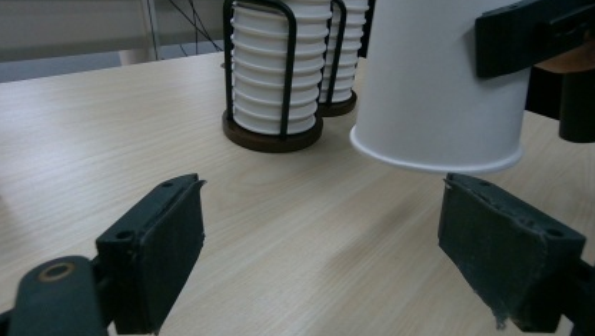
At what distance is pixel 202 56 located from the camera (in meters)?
0.526

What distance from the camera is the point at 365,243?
214 millimetres

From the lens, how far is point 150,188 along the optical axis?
0.788 ft

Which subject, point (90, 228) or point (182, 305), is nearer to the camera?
point (182, 305)

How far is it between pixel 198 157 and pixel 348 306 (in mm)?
180

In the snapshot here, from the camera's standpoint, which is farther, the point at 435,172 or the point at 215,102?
the point at 215,102

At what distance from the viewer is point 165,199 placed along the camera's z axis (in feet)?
0.257

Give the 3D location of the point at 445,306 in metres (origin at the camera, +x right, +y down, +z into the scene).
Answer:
(0.086, 0.080, 0.179)

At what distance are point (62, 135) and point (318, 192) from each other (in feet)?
0.805

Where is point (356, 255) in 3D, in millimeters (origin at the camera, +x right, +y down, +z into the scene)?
(39, 57, 205)

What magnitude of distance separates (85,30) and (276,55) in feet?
5.045

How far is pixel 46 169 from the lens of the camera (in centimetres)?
24.6

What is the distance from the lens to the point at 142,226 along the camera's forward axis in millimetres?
67

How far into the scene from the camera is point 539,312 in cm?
6.0

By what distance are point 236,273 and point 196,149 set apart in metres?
0.145

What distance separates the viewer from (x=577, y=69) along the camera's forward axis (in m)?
0.163

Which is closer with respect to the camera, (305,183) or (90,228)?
(90,228)

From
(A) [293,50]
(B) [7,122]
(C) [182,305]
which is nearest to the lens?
(C) [182,305]

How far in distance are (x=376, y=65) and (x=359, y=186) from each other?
13.7 cm

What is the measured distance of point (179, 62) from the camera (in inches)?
19.37

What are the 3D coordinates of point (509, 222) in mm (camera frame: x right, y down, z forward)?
(44, 11, 64)

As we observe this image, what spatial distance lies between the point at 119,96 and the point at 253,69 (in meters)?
0.204

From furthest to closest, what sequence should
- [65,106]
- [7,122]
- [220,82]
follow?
1. [220,82]
2. [65,106]
3. [7,122]
